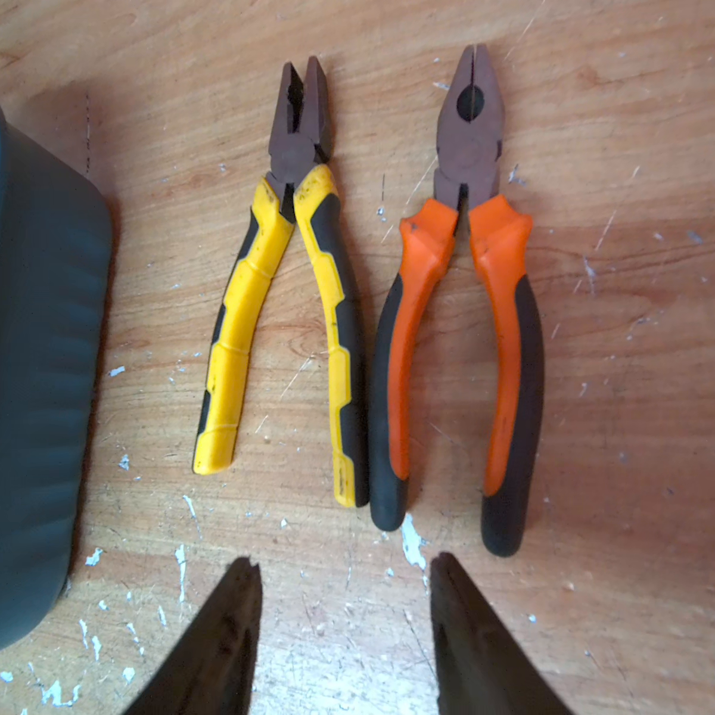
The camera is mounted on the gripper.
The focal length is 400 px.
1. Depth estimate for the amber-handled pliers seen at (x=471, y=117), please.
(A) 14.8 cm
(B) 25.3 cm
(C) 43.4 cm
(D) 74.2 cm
A
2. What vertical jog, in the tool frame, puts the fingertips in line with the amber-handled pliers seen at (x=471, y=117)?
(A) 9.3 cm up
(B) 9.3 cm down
A
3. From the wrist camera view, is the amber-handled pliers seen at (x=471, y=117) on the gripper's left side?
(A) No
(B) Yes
A
